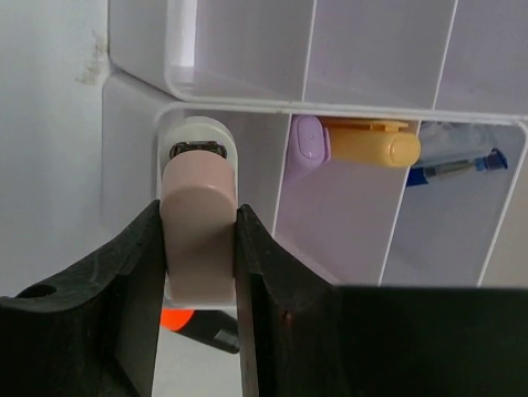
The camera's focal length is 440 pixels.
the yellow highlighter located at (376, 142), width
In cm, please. approximately 2 centimeters
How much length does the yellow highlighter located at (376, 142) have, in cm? approximately 3 centimeters
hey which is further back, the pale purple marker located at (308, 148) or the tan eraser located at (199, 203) the pale purple marker
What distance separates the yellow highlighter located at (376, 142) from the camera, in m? approximately 0.17 meters
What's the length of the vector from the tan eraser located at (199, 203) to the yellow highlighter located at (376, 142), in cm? approximately 8 centimeters
